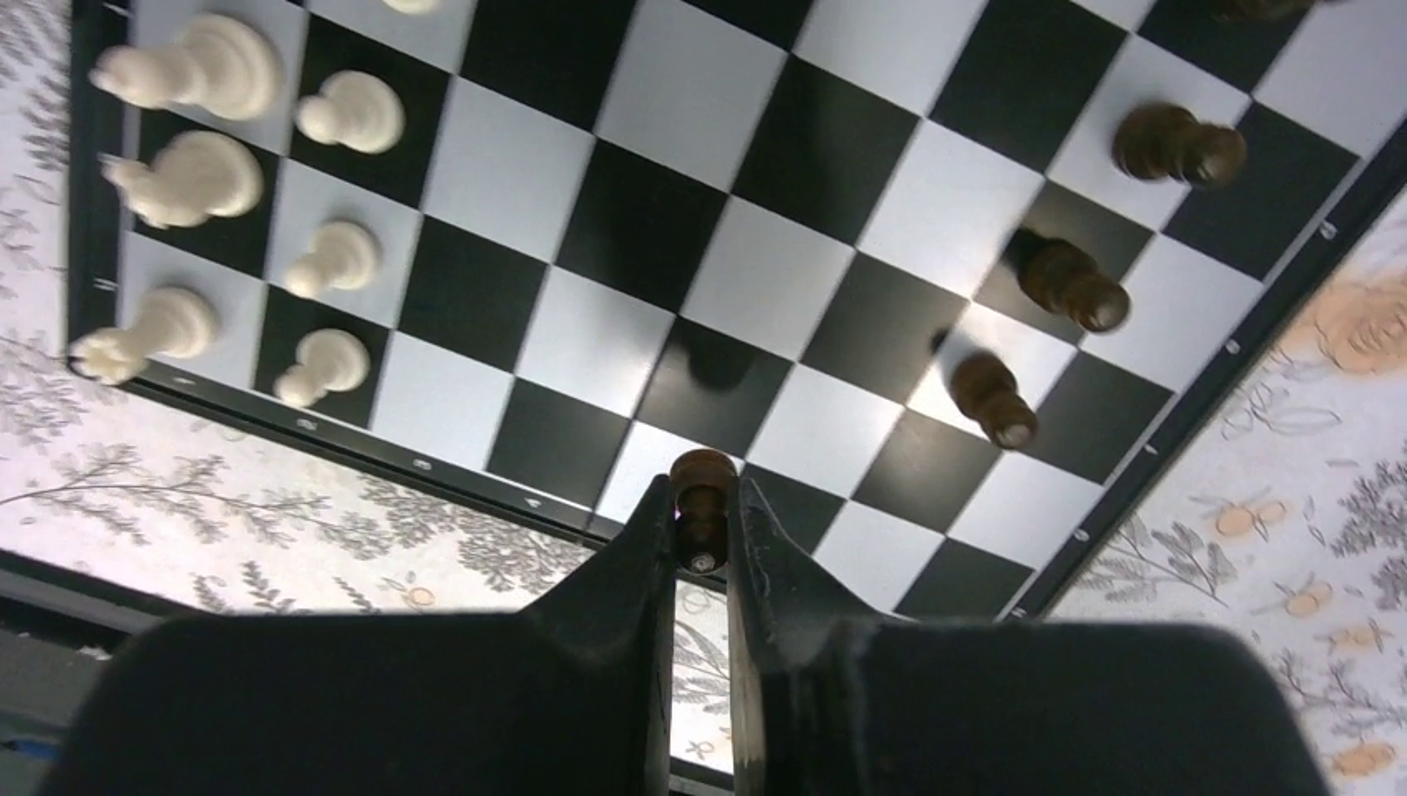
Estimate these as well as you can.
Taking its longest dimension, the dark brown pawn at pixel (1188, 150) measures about 2.6 cm.
